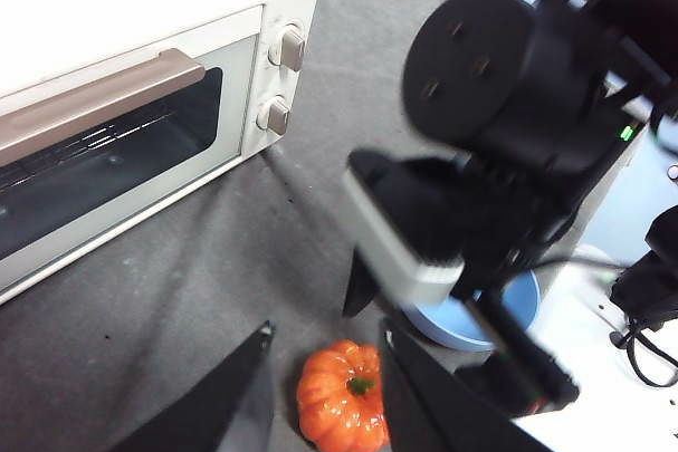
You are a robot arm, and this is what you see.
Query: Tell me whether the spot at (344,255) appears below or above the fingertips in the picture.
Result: In the picture, the spot at (344,255) is above the fingertips.
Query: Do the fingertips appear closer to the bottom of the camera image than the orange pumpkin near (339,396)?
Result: No.
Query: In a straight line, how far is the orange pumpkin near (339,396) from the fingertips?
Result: Close to 10 inches.
